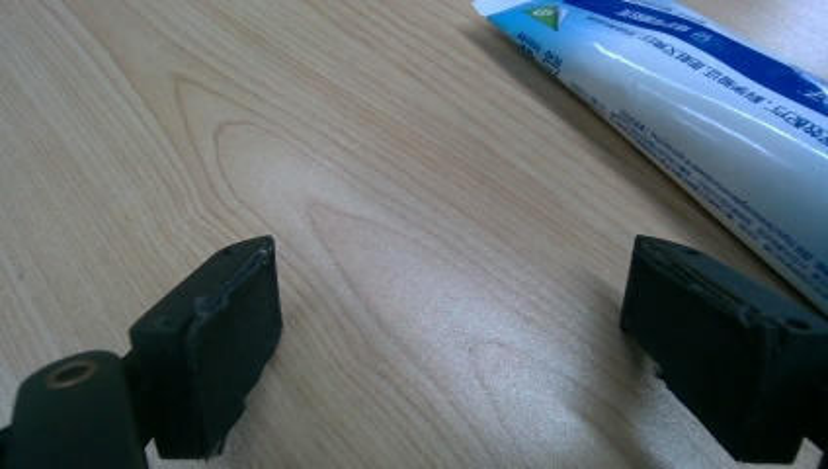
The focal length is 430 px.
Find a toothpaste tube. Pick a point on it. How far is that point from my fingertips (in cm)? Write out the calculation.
Where the fingertips would meet: at (446, 258), depth ≈ 11.2 cm
Toothpaste tube: at (719, 110), depth ≈ 10.1 cm
Forward = object depth − fingertip depth = 10.1 − 11.2 = -1.1 cm
Right of the fingertips ≈ 6.4 cm
Down from the fingertips ≈ -3.6 cm
Distance = √(forward² + right² + down²) = √((-1.1)² + 6.4² + (-3.6)²) = 7.4 cm
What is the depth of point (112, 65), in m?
0.147
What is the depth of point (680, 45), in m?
0.112
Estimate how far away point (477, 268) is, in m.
0.108
